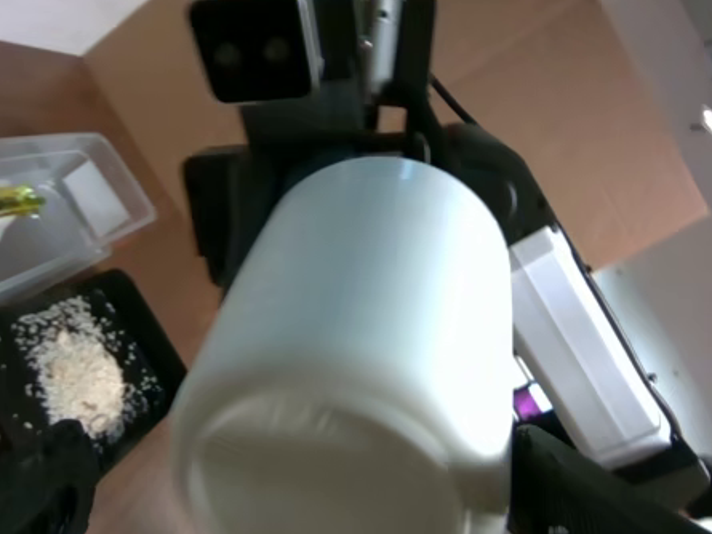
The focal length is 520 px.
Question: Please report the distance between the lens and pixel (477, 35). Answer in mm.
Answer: It's roughly 844 millimeters from the lens.

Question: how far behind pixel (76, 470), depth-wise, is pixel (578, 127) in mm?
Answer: That's about 782 millimeters.

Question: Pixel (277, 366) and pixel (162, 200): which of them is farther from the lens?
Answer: Pixel (162, 200) is the farther one.

